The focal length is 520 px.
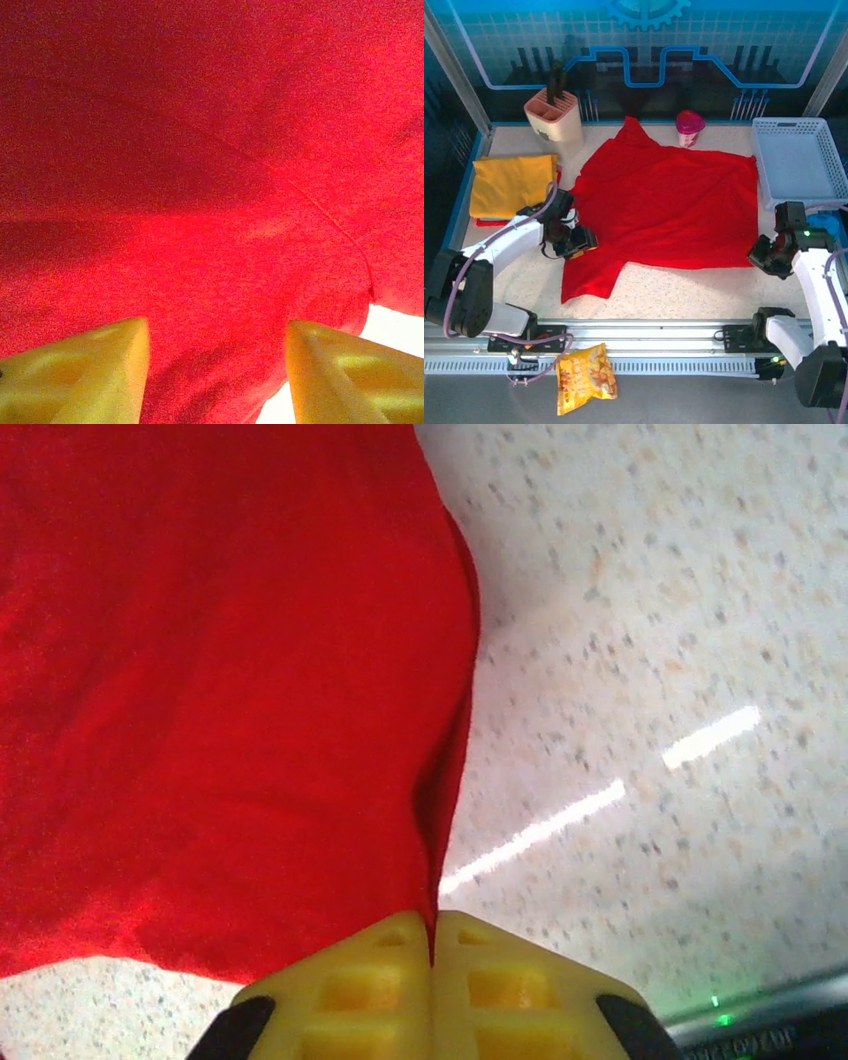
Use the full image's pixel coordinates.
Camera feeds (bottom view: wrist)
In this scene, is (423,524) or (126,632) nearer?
(423,524)

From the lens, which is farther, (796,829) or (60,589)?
(60,589)

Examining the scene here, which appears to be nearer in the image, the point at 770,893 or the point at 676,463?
the point at 676,463

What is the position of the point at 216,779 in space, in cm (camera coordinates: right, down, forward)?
(-8.3, 1.3, 20.5)

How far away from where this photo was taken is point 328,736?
185 millimetres

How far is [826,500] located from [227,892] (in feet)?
0.799

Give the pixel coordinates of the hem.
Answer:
(445, 808)

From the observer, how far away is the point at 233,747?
0.197 m

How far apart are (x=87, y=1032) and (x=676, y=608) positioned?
1.182 feet

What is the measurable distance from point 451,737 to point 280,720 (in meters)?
0.063

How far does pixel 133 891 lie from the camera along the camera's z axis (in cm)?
23.3

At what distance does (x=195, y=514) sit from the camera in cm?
16.9

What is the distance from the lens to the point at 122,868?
23.1 cm

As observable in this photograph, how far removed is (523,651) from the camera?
0.164 metres

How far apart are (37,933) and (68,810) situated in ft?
0.265

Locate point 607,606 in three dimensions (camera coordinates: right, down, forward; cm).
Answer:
(5.4, -4.2, 15.4)

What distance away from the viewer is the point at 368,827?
0.638ft

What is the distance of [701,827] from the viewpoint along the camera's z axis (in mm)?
168
